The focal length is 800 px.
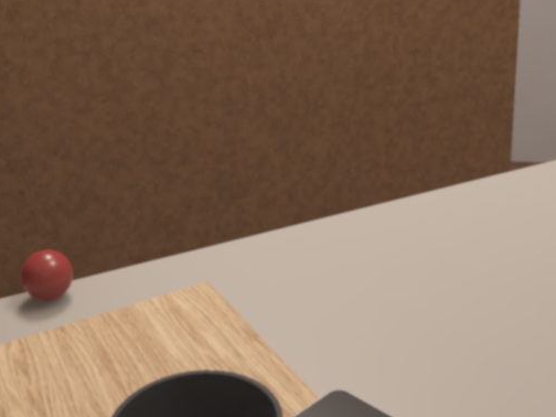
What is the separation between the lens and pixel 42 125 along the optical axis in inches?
37.32

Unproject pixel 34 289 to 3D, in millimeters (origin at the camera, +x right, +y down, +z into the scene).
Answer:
(-201, 67, 656)

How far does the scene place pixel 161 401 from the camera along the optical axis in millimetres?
433

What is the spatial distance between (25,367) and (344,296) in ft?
0.835

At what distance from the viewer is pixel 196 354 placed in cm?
59.1

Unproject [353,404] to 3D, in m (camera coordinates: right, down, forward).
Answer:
(0.048, 0.126, 0.517)

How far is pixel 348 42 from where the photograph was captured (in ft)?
3.540

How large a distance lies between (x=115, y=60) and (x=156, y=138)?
114 mm

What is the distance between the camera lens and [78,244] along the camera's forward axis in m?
1.023

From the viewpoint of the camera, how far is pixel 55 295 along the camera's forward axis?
0.664 meters

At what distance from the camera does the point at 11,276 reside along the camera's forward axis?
1000 mm

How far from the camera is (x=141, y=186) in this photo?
1.030 m
